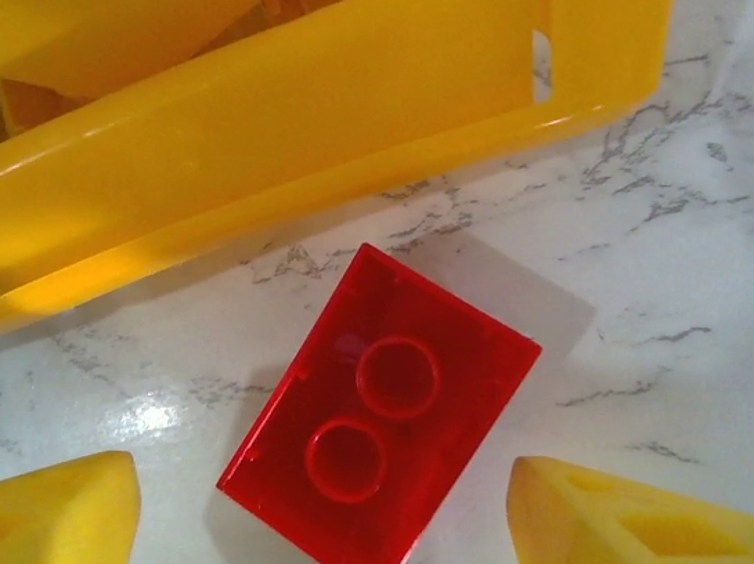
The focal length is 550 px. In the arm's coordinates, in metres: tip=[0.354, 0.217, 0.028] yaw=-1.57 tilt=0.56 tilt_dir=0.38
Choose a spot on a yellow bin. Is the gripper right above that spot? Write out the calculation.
Yellow bin: at (224, 132)
Spot straight below the gripper: (324, 484)
Offset right in the image: about -0.009 m
Offset up in the image: about 0.054 m
Image right, in the arm's axes = (cos(yaw), sin(yaw)) = (cos(-1.57), sin(-1.57)) = (0.001, -1.000)
Image up, in the arm's axes = (-sin(yaw), cos(yaw)) = (1.000, 0.001)
Move = offset right * image right + offset up * image up = -0.009 * (0.001, -1.000) + 0.054 * (1.000, 0.001) = (0.054, 0.009) m
New position = tip + move = (0.354, 0.217) + (0.054, 0.009) = (0.408, 0.226) m
Length of the move = sqrt(0.054^2 + 0.009^2) = 0.055 m
Lined up (within 0.02 m)? 0.055 >= 0.02, so no
